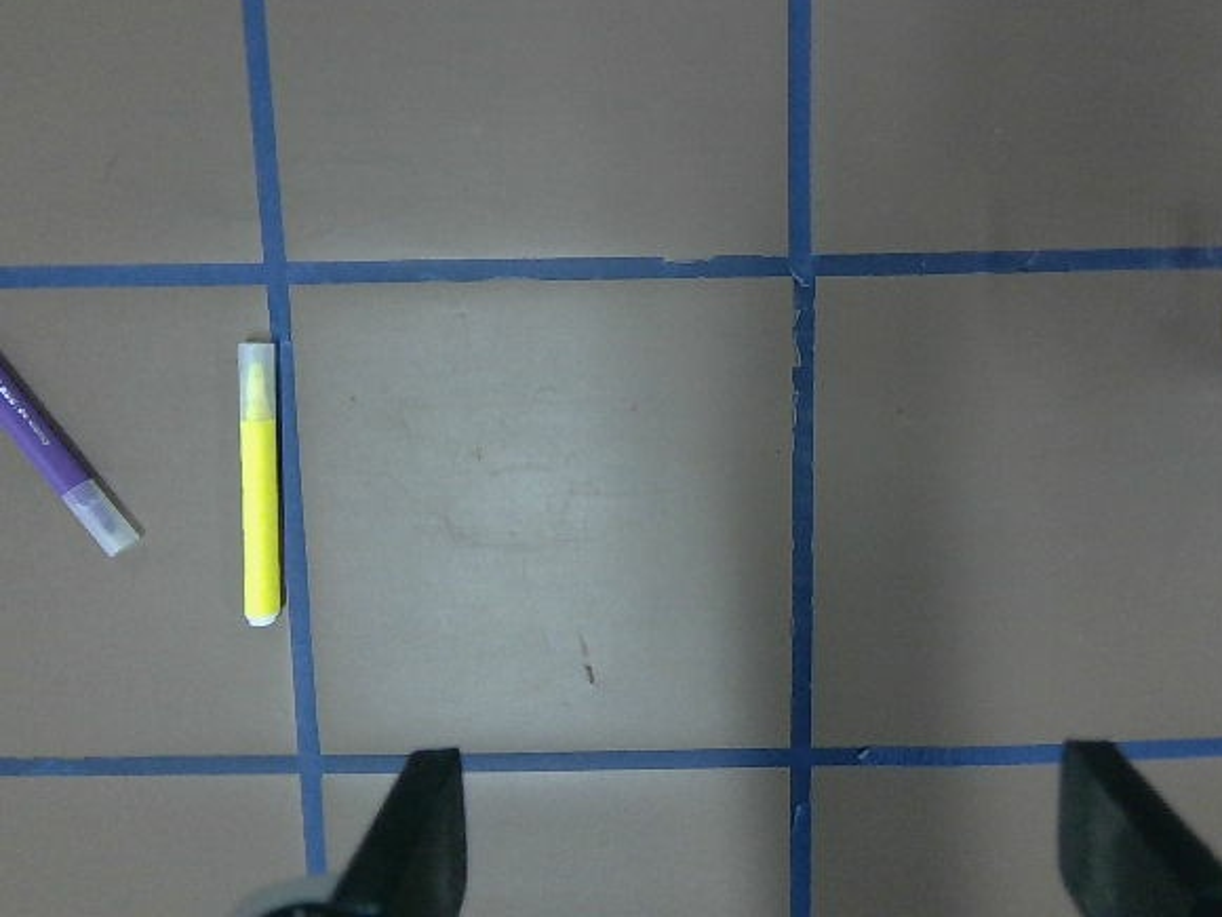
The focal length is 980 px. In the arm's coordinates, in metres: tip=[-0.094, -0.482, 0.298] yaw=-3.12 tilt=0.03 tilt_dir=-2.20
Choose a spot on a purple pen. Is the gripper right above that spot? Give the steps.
Purple pen: at (57, 464)
Where the gripper would land: (701, 477)
Offset right in the picture: about -0.299 m
Offset up in the picture: about 0.014 m
Picture right, in the arm's axes = (cos(yaw), sin(yaw)) = (cos(-3.12), sin(-3.12)) = (-1.000, -0.022)
Picture up, in the arm's axes = (-sin(yaw), cos(yaw)) = (0.022, -1.000)
Move = offset right * picture right + offset up * picture up = -0.299 * (-1.000, -0.022) + 0.014 * (0.022, -1.000) = (0.299, -0.007) m
New position = tip + move = (-0.094, -0.482) + (0.299, -0.007) = (0.205, -0.489) m
Length of the move = sqrt(0.299^2 + (-0.007)^2) = 0.299 m
Lined up (within 0.02 m)? 0.299 >= 0.02, so no
